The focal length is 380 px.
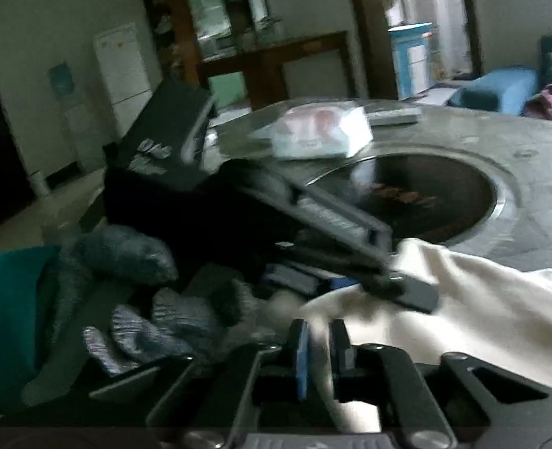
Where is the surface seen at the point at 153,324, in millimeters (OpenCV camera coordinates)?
(-60, 47, 173)

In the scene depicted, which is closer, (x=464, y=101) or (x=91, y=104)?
(x=464, y=101)

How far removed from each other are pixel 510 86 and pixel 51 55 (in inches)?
186.23

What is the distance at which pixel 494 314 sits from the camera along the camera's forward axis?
0.203 m

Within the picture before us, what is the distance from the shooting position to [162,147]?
0.616ft

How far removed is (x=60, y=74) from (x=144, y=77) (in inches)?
45.13

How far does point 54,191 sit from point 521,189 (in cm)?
491.8

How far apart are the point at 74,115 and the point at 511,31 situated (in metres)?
4.497

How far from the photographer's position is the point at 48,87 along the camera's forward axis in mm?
3864

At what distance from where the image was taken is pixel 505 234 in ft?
0.973

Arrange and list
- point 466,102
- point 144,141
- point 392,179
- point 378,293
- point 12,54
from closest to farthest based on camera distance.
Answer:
1. point 144,141
2. point 378,293
3. point 392,179
4. point 466,102
5. point 12,54

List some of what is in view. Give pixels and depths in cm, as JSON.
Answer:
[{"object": "tissue pack", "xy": [322, 131], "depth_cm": 52.0}, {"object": "remote", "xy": [394, 115], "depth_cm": 62.0}]

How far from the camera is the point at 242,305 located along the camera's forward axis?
19.5 centimetres

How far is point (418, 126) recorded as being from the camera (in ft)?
1.952

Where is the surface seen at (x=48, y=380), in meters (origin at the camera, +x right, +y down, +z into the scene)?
(-0.113, 0.073, 0.152)

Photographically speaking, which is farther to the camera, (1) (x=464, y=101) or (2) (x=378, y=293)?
(1) (x=464, y=101)

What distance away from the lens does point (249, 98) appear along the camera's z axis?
3.377 metres

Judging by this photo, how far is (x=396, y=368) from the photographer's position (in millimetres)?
79
